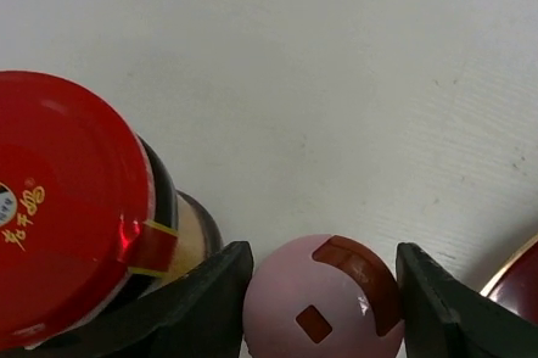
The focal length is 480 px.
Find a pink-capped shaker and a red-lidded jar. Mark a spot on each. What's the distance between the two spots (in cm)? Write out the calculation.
Pink-capped shaker: at (323, 323), depth ≈ 12.2 cm
Red-lidded jar: at (43, 207), depth ≈ 10.6 cm
Gap in the image plane ≈ 6.9 cm
Depth gap = 12.2 - 10.6 = 1.6 cm
Distance = sqrt(gap in the image plane^2 + depth gap^2) = sqrt(6.9^2 + 1.6^2) = 7.1 cm
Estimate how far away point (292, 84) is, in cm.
26.2
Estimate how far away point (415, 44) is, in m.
0.275
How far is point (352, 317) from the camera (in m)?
0.123
